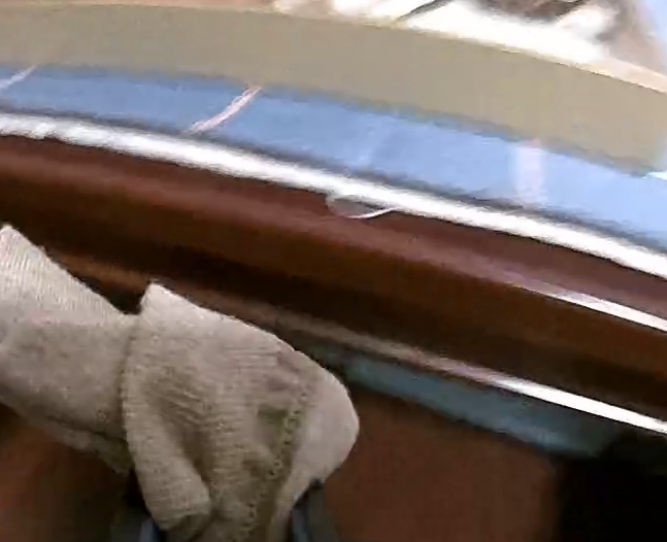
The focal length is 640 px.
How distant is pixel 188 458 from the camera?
0.098 meters

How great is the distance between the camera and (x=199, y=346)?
0.347ft

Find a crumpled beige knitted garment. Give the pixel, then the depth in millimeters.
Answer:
[210, 402], 100 millimeters

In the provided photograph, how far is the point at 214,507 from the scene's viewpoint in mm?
96

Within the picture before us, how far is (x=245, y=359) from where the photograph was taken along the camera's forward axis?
4.18 inches

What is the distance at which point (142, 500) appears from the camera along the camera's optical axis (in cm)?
9.4

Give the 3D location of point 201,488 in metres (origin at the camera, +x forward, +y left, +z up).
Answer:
(0.095, 0.020, -0.035)

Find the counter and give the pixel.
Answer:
[417, 237]

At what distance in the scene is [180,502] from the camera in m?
0.092

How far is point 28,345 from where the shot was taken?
10.9cm

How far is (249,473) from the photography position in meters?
0.098
